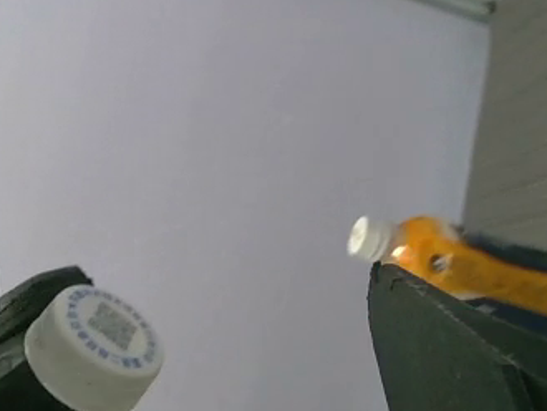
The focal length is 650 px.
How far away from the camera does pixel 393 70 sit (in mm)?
912

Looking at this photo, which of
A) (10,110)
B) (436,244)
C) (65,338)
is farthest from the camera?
(10,110)

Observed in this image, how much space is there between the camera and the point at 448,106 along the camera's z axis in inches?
36.30

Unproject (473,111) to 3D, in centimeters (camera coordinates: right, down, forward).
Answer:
(27.1, -12.9, 93.4)

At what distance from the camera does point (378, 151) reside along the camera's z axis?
883 mm

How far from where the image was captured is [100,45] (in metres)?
0.81

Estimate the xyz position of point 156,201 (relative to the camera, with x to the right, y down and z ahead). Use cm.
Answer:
(-14.5, -0.5, 79.3)

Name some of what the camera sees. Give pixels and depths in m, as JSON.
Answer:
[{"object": "cream cap", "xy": [370, 237], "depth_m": 0.469}, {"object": "orange bottle", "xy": [536, 287], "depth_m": 0.480}]

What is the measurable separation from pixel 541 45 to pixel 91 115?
52.6 cm

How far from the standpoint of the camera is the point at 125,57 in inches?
32.19

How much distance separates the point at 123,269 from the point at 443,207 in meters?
0.43

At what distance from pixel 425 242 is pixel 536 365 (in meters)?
0.38

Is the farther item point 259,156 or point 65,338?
point 259,156

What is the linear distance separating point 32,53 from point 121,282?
31.0cm

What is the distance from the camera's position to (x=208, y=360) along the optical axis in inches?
30.51

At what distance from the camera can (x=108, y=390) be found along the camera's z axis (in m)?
0.13

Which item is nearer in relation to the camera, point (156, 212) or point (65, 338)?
point (65, 338)

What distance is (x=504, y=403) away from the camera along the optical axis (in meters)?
0.09
